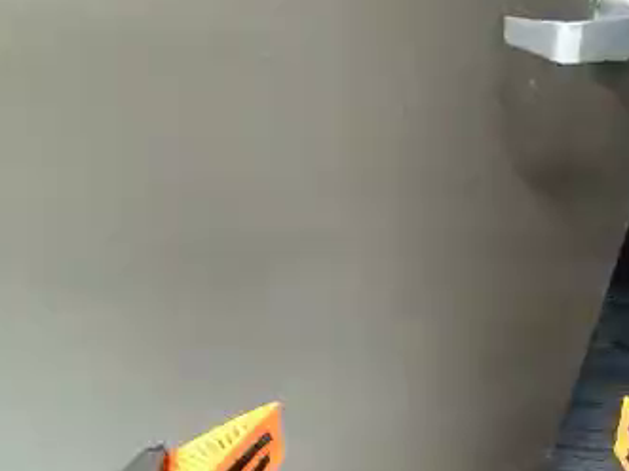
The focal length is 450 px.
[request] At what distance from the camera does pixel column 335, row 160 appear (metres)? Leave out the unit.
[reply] 0.360
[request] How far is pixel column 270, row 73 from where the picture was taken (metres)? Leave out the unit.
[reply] 0.323
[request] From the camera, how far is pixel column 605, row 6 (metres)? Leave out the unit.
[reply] 0.314
